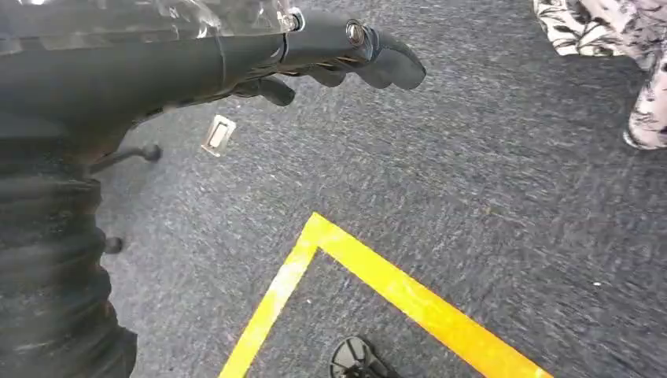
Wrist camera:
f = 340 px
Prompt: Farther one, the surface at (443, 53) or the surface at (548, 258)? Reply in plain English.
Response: Depth comparison of the surface at (443, 53) and the surface at (548, 258): the farther is the surface at (443, 53).

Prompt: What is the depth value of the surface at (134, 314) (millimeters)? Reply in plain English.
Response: The surface at (134, 314) lies at roughly 1038 millimeters from the camera.

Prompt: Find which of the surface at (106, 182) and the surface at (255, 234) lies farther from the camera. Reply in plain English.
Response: Measured from the camera, the farther of the surface at (106, 182) and the surface at (255, 234) is the surface at (106, 182).

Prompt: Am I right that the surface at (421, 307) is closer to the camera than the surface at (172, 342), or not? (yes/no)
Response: yes

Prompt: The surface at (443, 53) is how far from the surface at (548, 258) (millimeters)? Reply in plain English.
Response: As the crow flies, the surface at (548, 258) to the surface at (443, 53) is 424 millimeters.

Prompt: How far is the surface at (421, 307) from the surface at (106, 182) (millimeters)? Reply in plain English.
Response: The estimated distance from the surface at (106, 182) to the surface at (421, 307) is 1411 millimeters.

